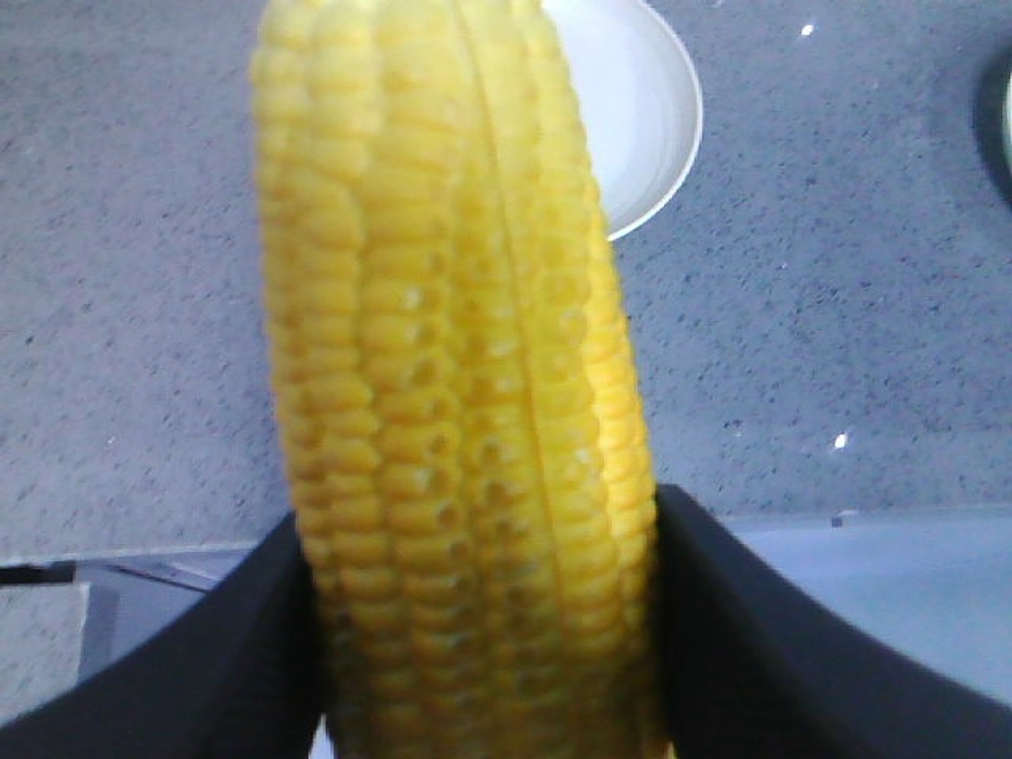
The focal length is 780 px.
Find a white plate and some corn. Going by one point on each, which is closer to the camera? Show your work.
White plate: at (630, 64), depth ≈ 46.5 cm
Corn: at (454, 380), depth ≈ 8.9 cm
Compare the depths: 8.9 < 46.5
Answer: corn
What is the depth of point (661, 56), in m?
0.462
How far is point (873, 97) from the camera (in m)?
0.478
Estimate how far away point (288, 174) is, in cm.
8.9
